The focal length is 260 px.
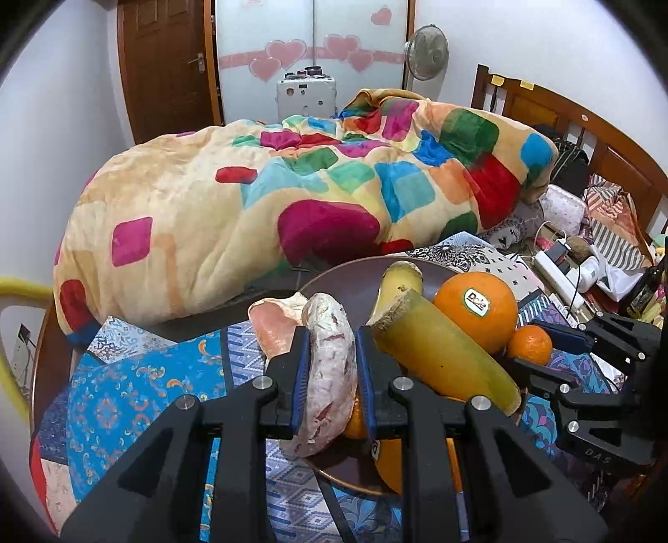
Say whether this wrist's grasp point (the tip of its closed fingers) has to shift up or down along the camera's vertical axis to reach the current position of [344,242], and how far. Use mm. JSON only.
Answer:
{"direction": "up", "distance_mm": 72}

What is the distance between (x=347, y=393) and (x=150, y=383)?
17.3 cm

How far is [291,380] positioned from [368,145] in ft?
1.943

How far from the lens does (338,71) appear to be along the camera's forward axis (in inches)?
58.00

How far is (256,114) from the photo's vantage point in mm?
1537

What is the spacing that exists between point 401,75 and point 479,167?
174.0 centimetres

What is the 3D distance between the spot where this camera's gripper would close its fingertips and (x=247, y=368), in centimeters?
9.0

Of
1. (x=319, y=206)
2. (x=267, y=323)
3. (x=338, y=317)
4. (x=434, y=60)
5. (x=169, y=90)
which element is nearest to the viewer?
(x=338, y=317)

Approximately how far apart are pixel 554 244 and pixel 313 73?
1.578 meters

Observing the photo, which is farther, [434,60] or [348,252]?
[434,60]

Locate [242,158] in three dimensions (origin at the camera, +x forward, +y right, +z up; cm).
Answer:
(53.6, -21.8, 26.0)

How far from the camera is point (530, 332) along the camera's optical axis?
13.4 centimetres

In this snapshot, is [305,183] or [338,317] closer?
[338,317]

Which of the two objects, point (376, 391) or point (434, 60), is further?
point (434, 60)

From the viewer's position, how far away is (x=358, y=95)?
84.2 cm

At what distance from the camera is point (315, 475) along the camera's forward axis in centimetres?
12.1

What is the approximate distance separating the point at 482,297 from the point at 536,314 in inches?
4.86

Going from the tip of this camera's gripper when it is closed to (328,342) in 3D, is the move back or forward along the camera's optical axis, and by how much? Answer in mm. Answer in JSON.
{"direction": "back", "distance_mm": 22}

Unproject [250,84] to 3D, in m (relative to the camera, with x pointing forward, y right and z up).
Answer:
(1.370, -0.585, 1.280)

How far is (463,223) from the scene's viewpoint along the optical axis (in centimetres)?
44.7

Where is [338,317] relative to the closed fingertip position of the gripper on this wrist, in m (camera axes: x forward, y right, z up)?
(-0.009, 0.002, 0.012)

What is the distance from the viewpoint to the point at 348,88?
1.587m

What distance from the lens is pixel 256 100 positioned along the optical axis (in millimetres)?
1466

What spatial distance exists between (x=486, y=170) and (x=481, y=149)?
0.058m

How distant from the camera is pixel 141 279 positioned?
31.1 cm

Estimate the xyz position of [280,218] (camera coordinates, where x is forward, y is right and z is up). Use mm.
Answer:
(333, -73, 68)

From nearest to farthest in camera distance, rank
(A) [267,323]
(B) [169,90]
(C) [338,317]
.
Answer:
(C) [338,317] < (A) [267,323] < (B) [169,90]
